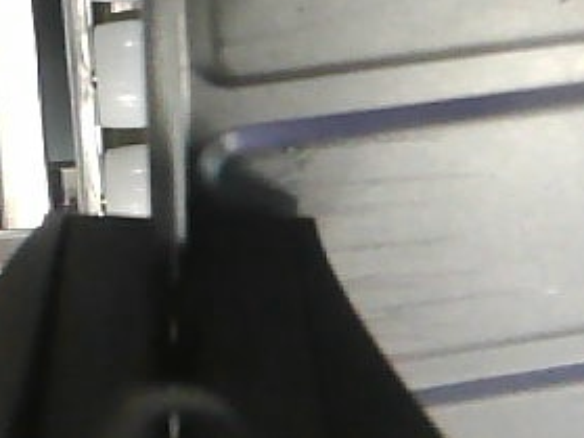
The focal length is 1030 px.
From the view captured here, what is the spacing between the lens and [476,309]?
14.5 centimetres

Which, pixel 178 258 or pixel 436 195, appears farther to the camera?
pixel 436 195

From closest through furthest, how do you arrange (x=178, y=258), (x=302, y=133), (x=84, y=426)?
(x=84, y=426) → (x=178, y=258) → (x=302, y=133)

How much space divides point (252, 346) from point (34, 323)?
0.019 metres

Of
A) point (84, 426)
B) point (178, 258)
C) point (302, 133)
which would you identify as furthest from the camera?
point (302, 133)

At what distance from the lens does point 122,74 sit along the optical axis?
0.302 meters

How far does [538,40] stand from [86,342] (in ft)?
0.237

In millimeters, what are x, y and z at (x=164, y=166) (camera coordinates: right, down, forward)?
(-14, -5, 111)

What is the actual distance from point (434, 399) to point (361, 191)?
33mm

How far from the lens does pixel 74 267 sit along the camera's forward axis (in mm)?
99

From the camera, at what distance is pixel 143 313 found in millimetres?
95

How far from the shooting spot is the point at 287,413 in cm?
7.9

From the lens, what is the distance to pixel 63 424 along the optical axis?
0.080 metres

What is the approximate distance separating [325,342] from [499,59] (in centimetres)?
5.6

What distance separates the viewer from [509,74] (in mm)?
133

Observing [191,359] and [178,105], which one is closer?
[191,359]

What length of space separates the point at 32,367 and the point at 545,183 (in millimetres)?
83

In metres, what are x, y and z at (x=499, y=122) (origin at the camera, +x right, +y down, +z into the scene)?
(0.026, -0.013, 0.136)

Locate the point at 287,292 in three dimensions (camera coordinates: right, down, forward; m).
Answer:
(0.000, 0.007, 0.096)

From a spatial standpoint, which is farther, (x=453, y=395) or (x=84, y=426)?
(x=453, y=395)

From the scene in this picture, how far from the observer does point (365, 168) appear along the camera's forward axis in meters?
0.132

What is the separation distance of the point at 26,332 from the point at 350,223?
56 mm

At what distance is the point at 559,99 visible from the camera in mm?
138
